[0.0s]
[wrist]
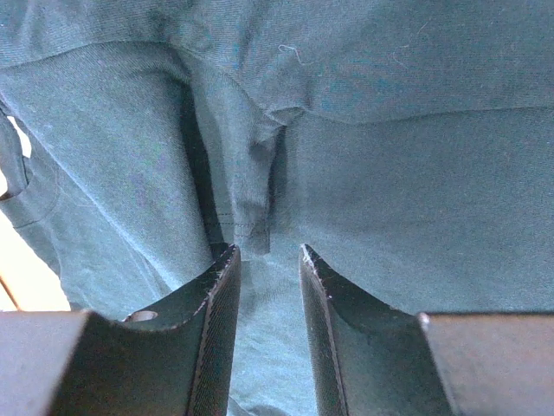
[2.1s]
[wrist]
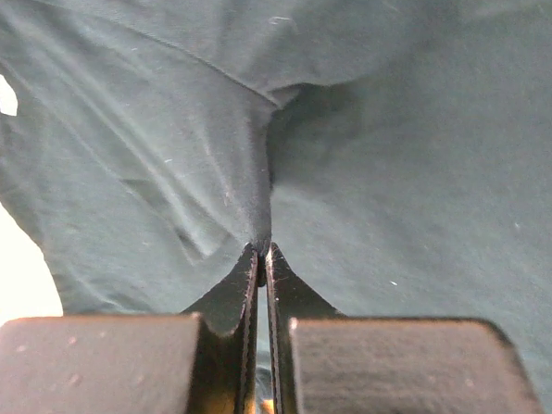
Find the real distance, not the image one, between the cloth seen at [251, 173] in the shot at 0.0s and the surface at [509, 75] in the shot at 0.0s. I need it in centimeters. 9.9
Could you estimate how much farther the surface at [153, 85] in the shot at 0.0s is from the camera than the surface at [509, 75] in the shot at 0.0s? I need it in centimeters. 3.2
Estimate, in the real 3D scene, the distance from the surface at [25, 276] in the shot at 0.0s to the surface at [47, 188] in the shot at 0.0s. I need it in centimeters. 18.1
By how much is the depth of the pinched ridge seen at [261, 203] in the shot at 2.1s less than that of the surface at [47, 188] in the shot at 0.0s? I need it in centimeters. 5.2
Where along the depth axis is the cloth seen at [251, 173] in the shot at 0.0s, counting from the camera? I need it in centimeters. 15.0
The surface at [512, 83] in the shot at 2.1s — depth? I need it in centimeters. 14.8
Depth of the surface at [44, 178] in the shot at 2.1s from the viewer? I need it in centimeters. 28.3
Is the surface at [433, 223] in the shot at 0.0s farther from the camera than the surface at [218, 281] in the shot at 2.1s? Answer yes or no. No
